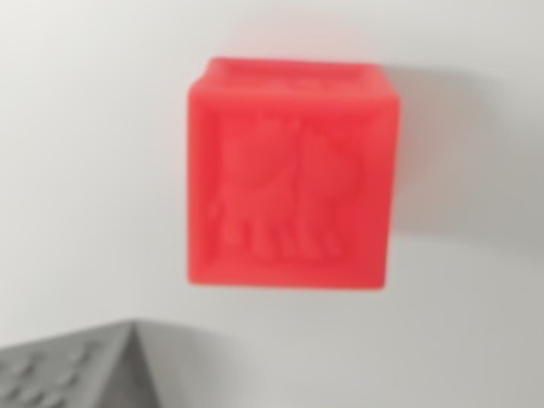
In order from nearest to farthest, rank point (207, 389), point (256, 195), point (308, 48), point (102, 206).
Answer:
point (256, 195) < point (308, 48) < point (102, 206) < point (207, 389)

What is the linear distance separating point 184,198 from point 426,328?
96 mm

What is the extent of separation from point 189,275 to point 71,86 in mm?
81

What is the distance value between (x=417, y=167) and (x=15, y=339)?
0.502 ft

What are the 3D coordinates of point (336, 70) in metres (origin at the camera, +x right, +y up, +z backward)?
(0.020, 0.041, -0.227)

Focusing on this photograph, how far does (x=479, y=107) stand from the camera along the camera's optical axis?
9.28 inches

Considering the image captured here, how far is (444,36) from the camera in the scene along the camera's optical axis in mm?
229

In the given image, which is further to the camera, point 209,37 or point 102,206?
point 102,206

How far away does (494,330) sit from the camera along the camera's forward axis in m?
0.262

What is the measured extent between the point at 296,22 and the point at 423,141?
56 millimetres

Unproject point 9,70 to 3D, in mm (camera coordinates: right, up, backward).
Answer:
(-83, 42, -239)

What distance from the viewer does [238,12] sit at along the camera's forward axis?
22.9 centimetres

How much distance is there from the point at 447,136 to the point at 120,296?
12.4 cm

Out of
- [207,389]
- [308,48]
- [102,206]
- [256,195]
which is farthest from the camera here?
[207,389]

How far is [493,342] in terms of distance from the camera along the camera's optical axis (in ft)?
0.865

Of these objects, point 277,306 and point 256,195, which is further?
point 277,306

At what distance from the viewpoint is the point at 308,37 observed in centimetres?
23.1

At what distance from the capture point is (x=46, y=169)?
250 millimetres

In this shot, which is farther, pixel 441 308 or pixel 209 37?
pixel 441 308

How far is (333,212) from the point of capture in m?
0.196

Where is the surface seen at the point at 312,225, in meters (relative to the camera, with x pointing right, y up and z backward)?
(0.011, -0.006, -0.197)

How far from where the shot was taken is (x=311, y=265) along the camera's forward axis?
0.200 meters

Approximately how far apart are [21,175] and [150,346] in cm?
7.4
